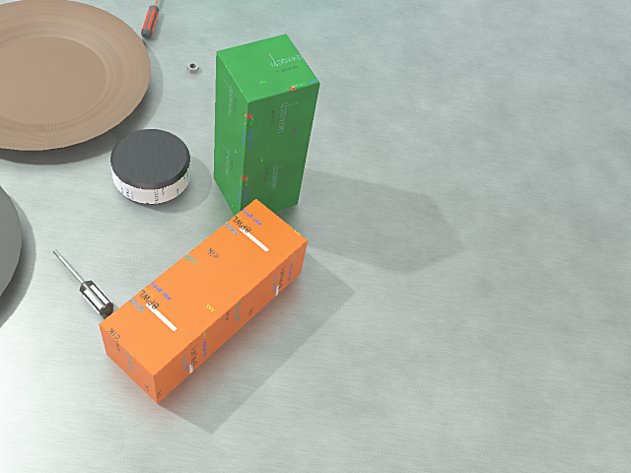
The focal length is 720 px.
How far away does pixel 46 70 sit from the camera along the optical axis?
2.854ft

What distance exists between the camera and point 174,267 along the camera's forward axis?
67.2 centimetres

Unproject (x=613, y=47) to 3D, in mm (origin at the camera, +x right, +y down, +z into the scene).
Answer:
(433, -274, 1044)

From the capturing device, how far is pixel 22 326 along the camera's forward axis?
68.8cm

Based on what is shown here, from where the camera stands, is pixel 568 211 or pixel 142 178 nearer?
pixel 142 178

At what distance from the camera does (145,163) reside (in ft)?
2.53

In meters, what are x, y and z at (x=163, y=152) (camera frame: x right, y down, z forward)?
(-0.166, -0.092, 0.784)

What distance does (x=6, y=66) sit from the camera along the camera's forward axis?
86.5 centimetres

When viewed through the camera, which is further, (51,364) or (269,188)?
(269,188)

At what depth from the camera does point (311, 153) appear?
0.86 meters

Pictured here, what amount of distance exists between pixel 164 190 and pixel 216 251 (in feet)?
0.40

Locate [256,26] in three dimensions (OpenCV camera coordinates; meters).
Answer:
(-0.079, -0.284, 0.970)

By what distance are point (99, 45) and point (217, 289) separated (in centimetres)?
41.3

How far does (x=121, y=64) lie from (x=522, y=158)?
509 millimetres

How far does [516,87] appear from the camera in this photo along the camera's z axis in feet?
3.18

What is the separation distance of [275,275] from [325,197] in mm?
158

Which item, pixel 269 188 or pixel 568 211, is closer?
pixel 269 188

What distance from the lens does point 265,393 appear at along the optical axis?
683 mm

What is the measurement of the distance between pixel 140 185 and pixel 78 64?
22.7cm

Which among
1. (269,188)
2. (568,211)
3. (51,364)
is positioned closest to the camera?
(51,364)

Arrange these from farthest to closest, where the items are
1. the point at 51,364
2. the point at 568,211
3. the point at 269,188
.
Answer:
1. the point at 568,211
2. the point at 269,188
3. the point at 51,364

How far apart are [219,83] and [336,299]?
0.816 ft

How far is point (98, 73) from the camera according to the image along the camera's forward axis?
2.881 ft
